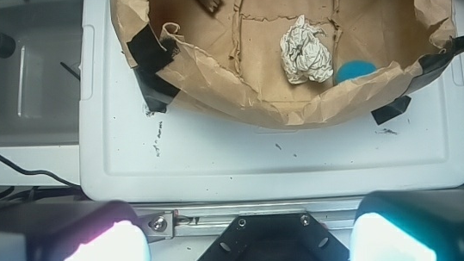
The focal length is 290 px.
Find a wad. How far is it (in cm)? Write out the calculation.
Position in the image: (304, 51)
Edge pixels: (302, 15), (308, 79)
Span in pixels = sqrt((308 - 302)**2 + (79 - 15)**2) = 64 px
Actual span ~ 6.0 cm
Distance from the camera = focal length * actual span / span in pixels = 290 * 6.0 / 64 = 27.2 cm
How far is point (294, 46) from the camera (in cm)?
26.4
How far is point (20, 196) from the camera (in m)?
0.313
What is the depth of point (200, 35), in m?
0.299
